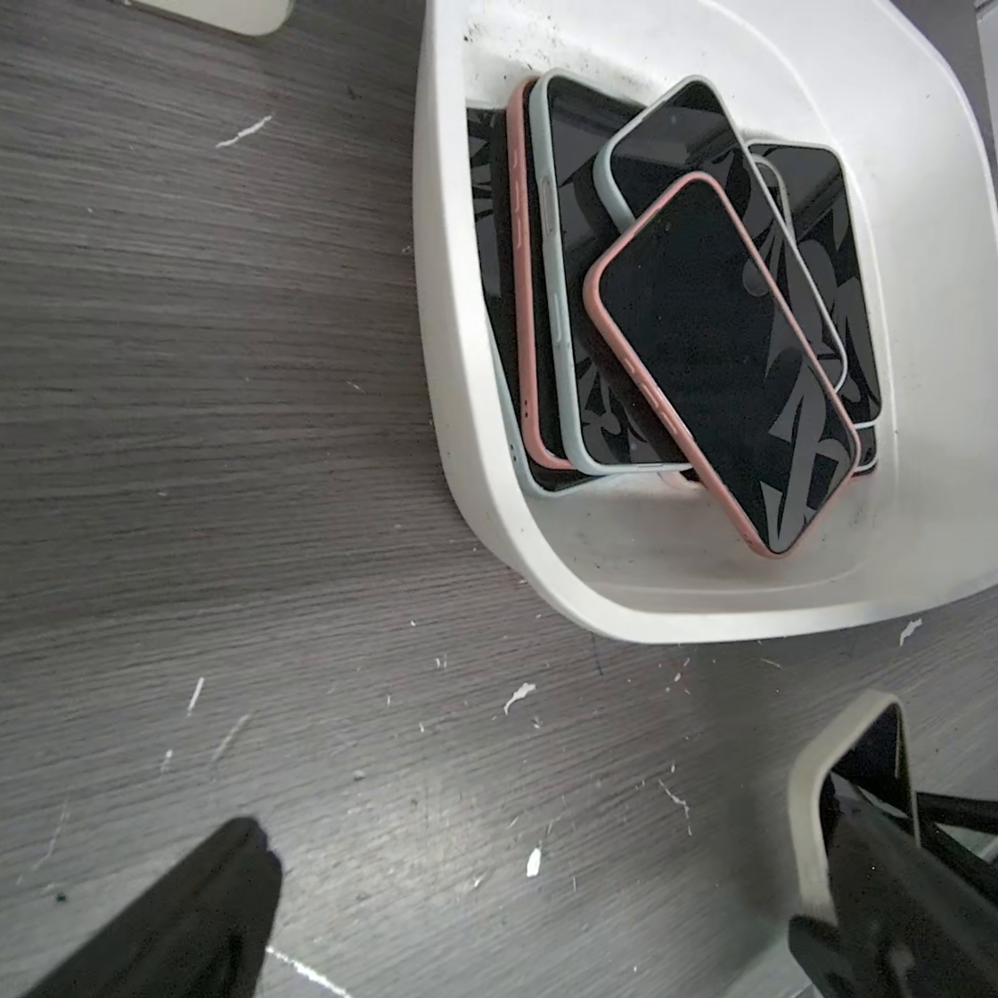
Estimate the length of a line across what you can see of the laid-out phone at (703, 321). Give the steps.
Actual size ≈ 14.4 cm
Edge pixels: (636, 223), (826, 503)
Apparent size = √((826 − 636)² + (503 − 223)²) = 338 px
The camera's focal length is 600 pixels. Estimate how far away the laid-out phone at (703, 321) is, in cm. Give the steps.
Distance = focal length × actual size / apparent size = 600 × 14.4 / 338 = 25.6 cm
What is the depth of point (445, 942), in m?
0.21
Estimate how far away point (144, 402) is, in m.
0.18
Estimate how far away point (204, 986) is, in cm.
7.9
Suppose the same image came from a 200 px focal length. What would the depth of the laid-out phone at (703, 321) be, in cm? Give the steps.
Distance = focal length × actual size / apparent size = 200 × 14.4 / 338 = 8.5 cm
